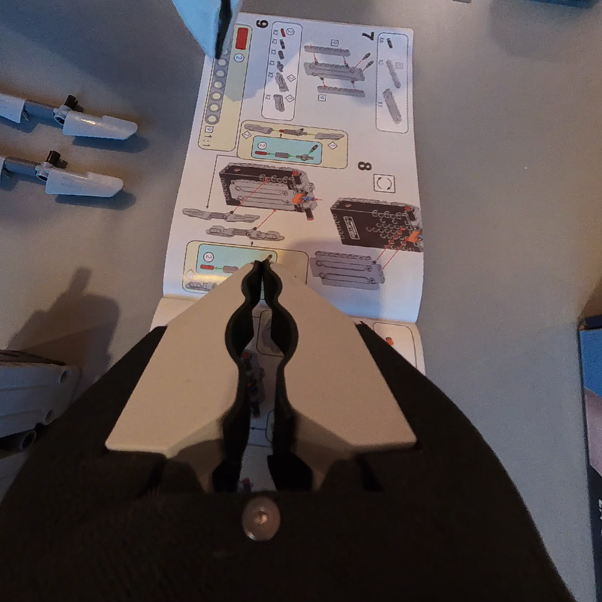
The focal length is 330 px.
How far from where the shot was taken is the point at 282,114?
0.591ft

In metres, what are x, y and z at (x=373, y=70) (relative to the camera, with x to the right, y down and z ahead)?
(0.042, -0.139, 0.196)

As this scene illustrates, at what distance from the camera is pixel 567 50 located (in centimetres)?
22.0

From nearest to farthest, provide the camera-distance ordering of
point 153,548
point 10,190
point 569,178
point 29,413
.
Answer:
point 153,548, point 29,413, point 10,190, point 569,178

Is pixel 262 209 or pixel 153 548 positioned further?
pixel 262 209

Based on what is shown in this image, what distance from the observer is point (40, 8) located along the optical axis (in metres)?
0.177

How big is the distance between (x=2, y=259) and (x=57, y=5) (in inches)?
6.47

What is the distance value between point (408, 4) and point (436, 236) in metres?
0.159

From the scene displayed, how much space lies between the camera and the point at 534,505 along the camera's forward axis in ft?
0.522

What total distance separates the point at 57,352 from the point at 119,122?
12.2 cm

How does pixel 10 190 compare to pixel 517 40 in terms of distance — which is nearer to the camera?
pixel 10 190

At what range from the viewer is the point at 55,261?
15.0 centimetres

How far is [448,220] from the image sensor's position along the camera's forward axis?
0.184 metres

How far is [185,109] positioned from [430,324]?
17.8cm

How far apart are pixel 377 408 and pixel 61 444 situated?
2.60 inches

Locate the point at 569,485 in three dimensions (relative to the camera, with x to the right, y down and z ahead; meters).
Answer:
(0.119, 0.082, 0.163)

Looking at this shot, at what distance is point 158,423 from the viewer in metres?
0.066

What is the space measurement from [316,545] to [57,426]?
56 millimetres

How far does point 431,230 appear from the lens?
0.182 m

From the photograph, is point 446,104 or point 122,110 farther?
point 446,104

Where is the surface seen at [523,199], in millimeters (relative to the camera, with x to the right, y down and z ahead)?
(121, -57, 193)

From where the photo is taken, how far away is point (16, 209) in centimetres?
15.2

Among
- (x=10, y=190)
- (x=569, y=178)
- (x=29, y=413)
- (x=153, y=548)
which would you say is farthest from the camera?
(x=569, y=178)
